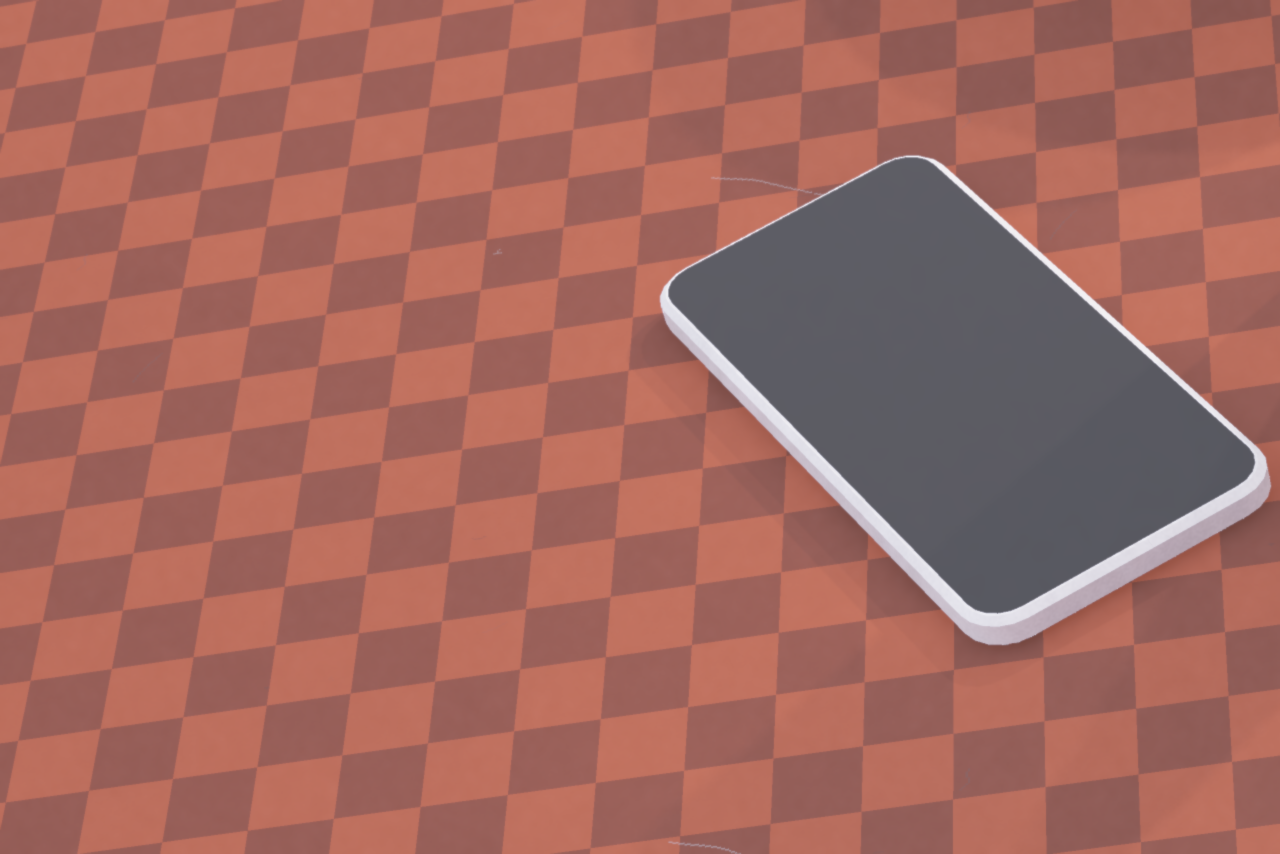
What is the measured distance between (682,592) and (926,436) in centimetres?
5.9

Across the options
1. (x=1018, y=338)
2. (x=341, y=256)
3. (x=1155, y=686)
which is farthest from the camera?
(x=341, y=256)

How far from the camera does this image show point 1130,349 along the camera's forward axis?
103.5cm

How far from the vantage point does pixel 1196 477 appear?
1001 mm

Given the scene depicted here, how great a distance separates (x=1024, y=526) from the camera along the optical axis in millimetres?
1002

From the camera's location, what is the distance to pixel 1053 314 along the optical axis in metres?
1.05

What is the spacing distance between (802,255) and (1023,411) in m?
0.08

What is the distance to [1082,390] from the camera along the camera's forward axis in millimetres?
1029

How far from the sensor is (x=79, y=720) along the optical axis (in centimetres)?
103.9

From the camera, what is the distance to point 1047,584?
0.99m

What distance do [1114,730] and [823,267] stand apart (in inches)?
6.15

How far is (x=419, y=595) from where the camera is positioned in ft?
3.42

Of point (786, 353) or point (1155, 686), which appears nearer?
point (1155, 686)

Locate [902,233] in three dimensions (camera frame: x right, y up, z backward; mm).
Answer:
(56, 42, -1082)

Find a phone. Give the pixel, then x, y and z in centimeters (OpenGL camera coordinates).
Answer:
[964,399], at (6.7, 0.6, -103.6)

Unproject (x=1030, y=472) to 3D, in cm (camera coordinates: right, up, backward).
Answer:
(7.9, -0.9, -101.4)

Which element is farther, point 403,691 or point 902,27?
point 902,27

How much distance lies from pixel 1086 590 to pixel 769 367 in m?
0.10
